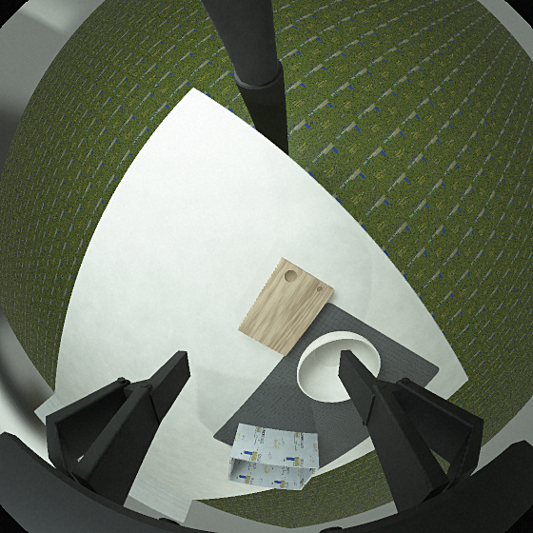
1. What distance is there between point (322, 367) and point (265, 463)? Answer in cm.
around 41.0 centimeters
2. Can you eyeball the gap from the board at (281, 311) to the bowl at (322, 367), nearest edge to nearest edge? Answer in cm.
around 2.3 centimeters
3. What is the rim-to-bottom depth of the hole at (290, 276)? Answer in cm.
around 0.8 centimeters
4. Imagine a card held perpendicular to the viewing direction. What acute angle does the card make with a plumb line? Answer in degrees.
around 76°
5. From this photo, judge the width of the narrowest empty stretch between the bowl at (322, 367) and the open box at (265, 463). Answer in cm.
around 20.7 centimeters
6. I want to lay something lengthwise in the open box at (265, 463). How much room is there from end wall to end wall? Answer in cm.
around 19.5 centimeters
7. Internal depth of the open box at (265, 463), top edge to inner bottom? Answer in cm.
around 10.3 centimeters
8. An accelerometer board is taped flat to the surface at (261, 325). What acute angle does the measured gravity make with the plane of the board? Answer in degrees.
around 90°
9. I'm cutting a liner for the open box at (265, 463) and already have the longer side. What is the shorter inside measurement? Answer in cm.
around 16.1 centimeters
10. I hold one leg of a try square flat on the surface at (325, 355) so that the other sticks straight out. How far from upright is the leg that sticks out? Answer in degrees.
around 0°
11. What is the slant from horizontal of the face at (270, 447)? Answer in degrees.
around 90°
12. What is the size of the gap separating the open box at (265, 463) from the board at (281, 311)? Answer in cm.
around 25.9 centimeters
